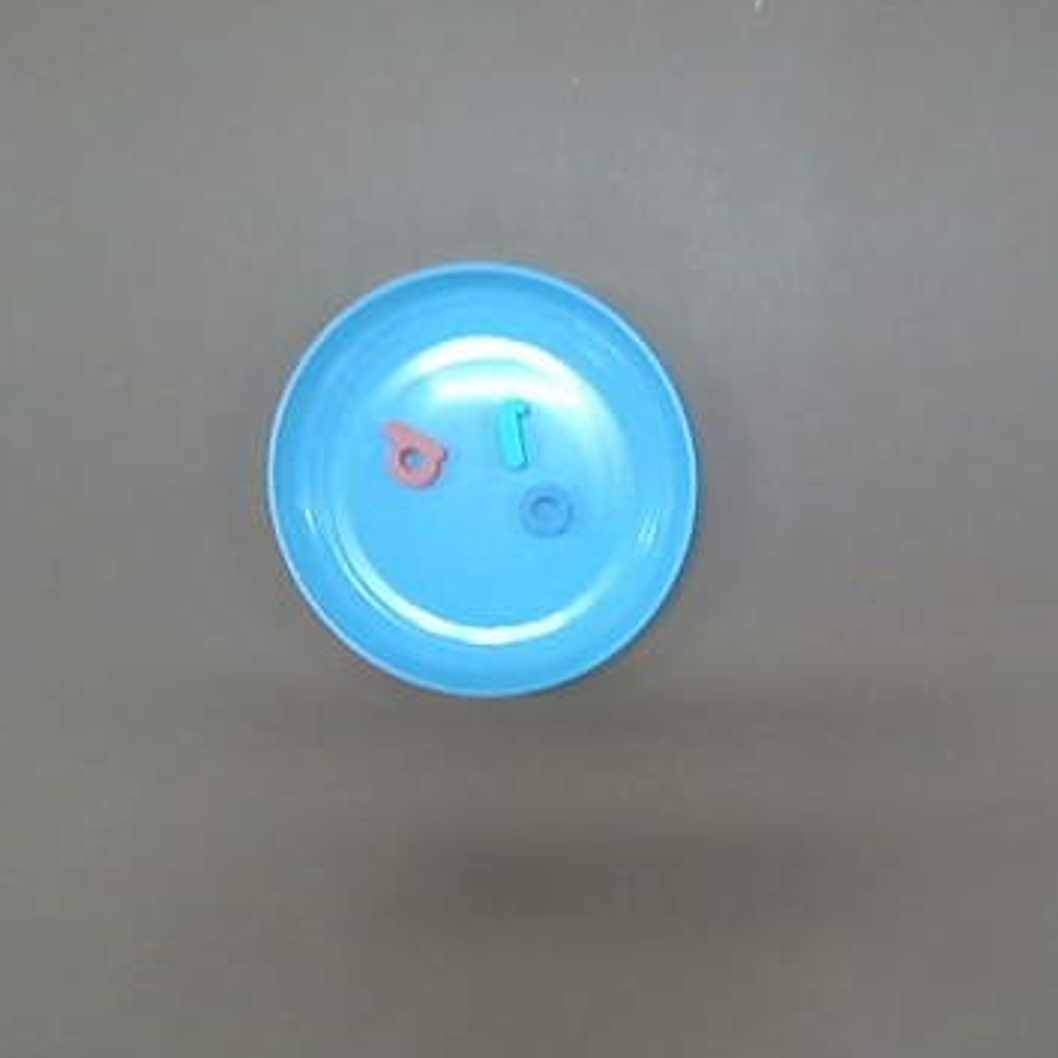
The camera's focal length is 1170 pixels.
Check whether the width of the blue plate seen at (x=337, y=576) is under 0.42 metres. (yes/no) yes
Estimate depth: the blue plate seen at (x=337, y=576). The camera is 548 millimetres from the blue plate seen at (x=337, y=576).
